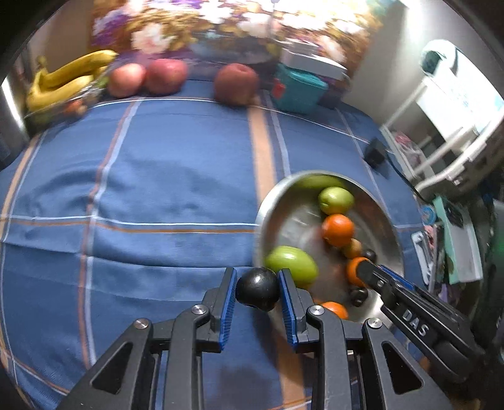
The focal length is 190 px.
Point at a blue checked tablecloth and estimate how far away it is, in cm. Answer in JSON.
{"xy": [157, 173], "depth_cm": 20.2}
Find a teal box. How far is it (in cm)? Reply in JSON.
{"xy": [298, 90], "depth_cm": 28.0}
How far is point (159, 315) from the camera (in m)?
0.150
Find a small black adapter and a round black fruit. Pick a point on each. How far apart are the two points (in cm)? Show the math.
Small black adapter: at (374, 153), depth: about 32.1 cm
Round black fruit: at (257, 293), depth: about 10.5 cm
Offset across the image: about 30.1 cm
Depth offset = 32.1 - 10.5 = 21.6 cm
Total distance = sqrt(offset across the image^2 + depth offset^2) = sqrt(30.1^2 + 21.6^2) = 37.0 cm
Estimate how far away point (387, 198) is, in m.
0.320
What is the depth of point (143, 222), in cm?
17.8
